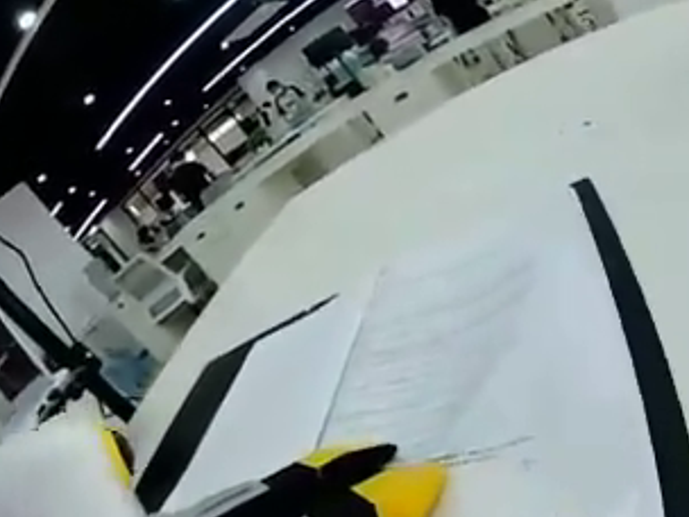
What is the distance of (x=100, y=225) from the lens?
529.7cm

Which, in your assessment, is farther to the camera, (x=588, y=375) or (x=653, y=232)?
(x=653, y=232)

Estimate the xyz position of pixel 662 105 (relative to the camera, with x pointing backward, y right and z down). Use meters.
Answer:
(-0.380, 0.304, -0.170)

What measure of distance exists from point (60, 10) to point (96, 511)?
4193mm

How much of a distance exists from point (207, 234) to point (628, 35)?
2.646m

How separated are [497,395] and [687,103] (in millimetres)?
364

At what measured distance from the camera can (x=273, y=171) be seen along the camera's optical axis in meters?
2.810

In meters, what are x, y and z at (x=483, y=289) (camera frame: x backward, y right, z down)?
(-0.296, 0.088, 0.017)

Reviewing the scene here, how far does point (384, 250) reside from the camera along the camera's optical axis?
19.80 inches

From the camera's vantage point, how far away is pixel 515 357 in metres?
0.225

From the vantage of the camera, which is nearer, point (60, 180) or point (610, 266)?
point (610, 266)

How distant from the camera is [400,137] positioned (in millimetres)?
1017

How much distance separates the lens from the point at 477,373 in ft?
0.769

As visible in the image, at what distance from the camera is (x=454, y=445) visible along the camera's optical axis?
7.88 inches

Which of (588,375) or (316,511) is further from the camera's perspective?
(588,375)

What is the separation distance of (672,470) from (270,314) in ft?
1.636

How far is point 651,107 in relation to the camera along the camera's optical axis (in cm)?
38.9
